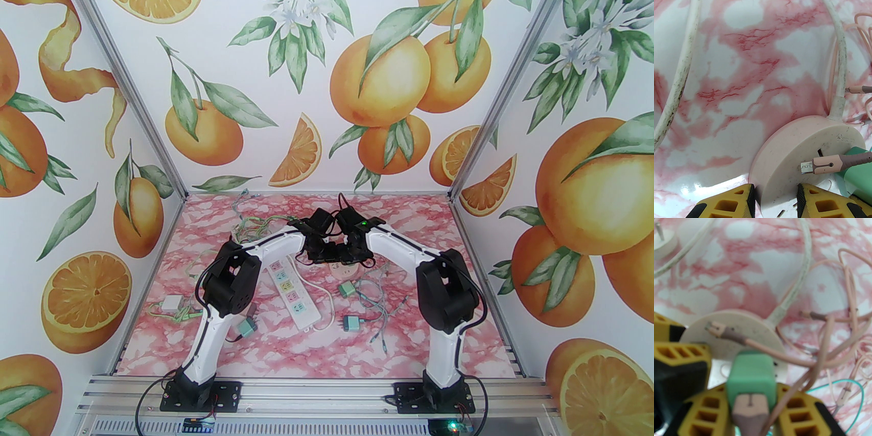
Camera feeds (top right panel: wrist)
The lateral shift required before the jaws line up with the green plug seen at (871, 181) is 57 mm right.
